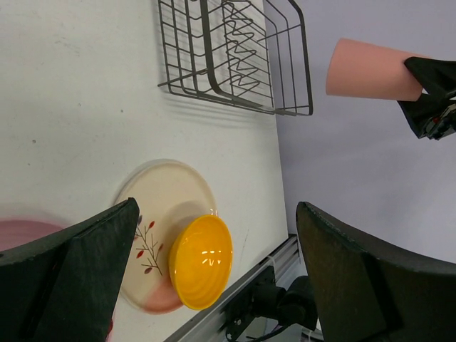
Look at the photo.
With a reach of 200 millimeters from the fingertips, would the gripper be unable to touch the yellow bowl at column 200, row 260 without moving the arm?
Answer:
Yes.
Which direction in the image, down or up, should the yellow bowl at column 200, row 260 be moved toward the cream plate at column 172, row 194?
Answer:
Up.
gripper close to the cream plate at column 172, row 194: should it move right or left to line up?
Answer:
Left.
